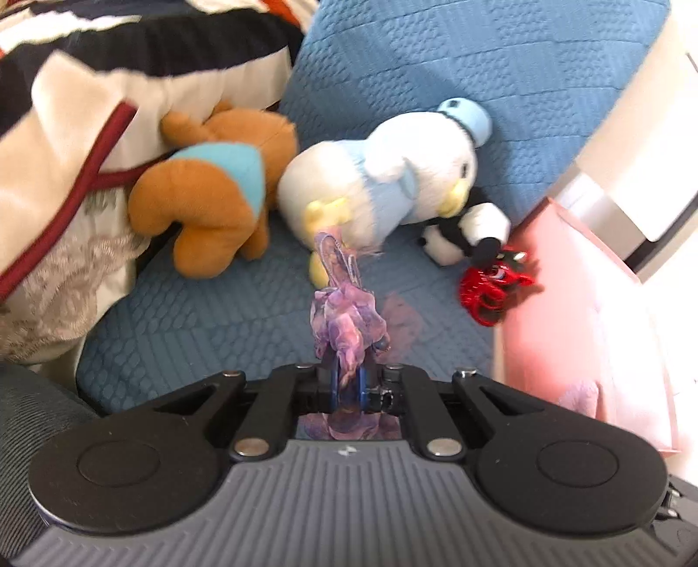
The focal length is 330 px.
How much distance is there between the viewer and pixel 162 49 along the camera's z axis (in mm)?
174

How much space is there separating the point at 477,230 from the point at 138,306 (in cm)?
35.0

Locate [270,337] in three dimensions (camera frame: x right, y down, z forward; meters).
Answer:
(-0.066, 0.049, 0.258)

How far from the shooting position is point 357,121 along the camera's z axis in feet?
1.21

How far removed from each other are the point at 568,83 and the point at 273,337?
427 mm

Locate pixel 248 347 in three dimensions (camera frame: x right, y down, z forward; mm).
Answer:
(-81, 55, 246)

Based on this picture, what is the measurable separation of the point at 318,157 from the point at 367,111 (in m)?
0.14

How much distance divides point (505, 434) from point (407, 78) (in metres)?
0.38

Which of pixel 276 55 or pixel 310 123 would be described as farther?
pixel 310 123

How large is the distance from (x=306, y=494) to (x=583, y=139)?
44.1cm

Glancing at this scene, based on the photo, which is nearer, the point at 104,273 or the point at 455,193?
the point at 104,273

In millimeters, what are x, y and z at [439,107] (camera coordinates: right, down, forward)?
(99, -193, 329)

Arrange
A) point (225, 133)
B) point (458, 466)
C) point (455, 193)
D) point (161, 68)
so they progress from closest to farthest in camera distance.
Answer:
point (458, 466) → point (161, 68) → point (225, 133) → point (455, 193)

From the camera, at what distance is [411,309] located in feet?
1.17

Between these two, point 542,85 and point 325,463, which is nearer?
point 325,463

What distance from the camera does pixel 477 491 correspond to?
4.7 centimetres

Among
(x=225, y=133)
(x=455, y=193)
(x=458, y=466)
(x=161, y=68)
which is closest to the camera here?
(x=458, y=466)

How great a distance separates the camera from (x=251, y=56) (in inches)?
10.29

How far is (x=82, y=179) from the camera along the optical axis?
0.13 m

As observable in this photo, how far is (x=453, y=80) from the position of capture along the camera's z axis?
31.4 cm

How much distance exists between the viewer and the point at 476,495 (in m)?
0.05

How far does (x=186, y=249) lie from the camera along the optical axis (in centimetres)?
22.3

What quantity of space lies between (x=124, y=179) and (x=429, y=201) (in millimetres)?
279
